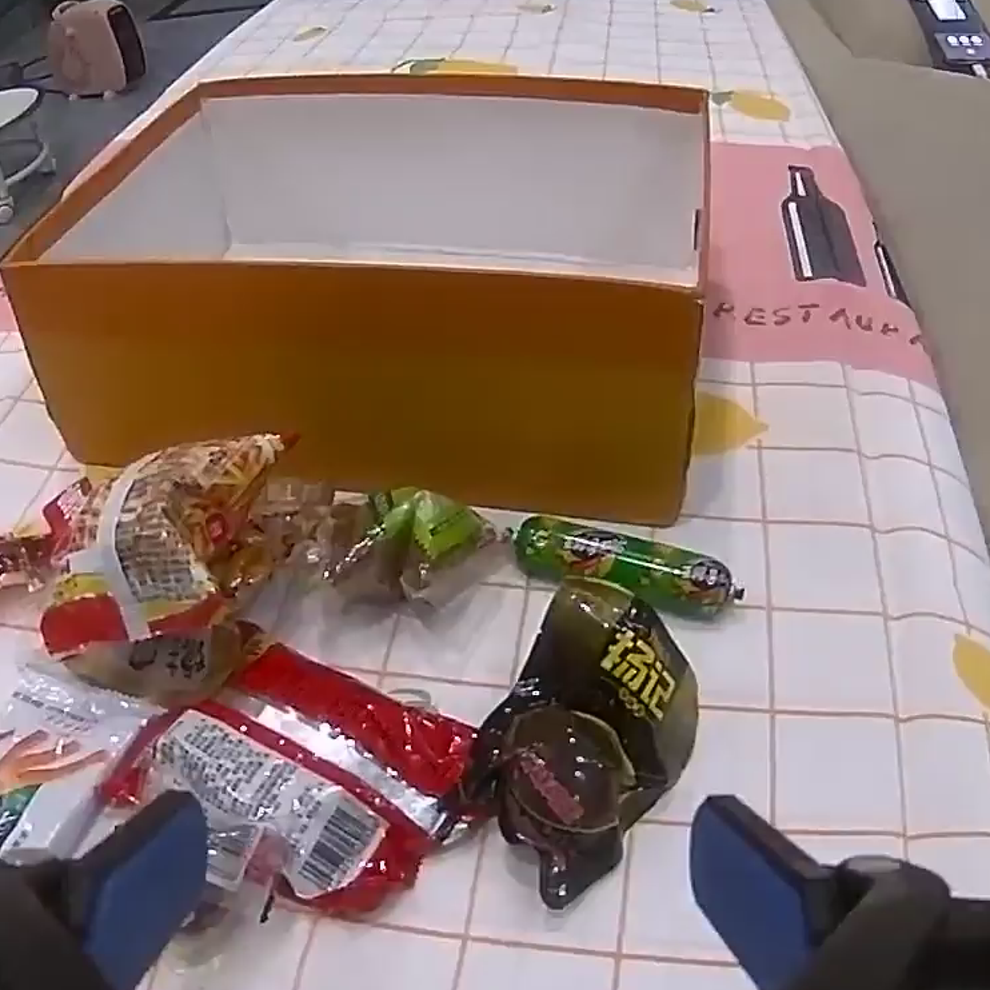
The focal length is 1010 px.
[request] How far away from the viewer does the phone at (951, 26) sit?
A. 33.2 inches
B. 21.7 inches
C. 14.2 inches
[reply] A
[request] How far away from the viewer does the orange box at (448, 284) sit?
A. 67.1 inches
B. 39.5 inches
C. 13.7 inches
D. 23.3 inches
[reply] C
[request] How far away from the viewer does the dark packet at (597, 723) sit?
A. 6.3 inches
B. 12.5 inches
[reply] B
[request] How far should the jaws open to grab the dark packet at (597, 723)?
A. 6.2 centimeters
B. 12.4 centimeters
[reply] A
